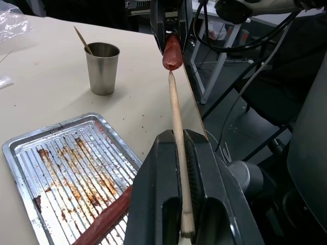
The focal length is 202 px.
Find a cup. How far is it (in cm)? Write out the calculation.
Pixel: (102, 67)
Edges: (102, 42), (102, 95)
Apparent size = 95 - 42 = 53 px
Actual size ≈ 10.2 cm
Distance from the camera = focal length · actual size / apparent size = 202 · 10.2 / 53 = 38.9 cm
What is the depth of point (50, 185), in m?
0.238
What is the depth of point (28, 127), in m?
0.299
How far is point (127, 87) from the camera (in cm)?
42.8
